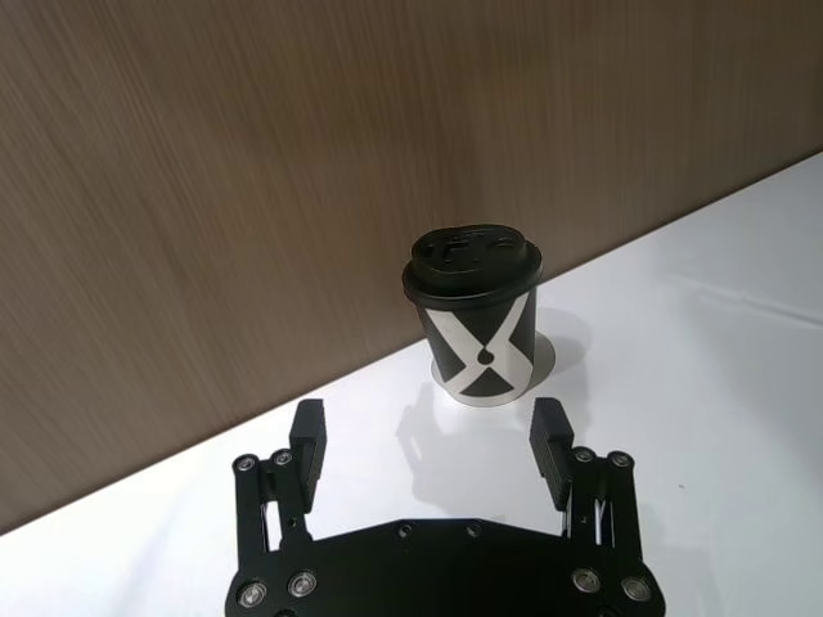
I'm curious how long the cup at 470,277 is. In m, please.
0.121 metres.

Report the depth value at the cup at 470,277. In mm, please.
293 millimetres.

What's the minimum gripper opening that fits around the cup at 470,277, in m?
0.071 metres.

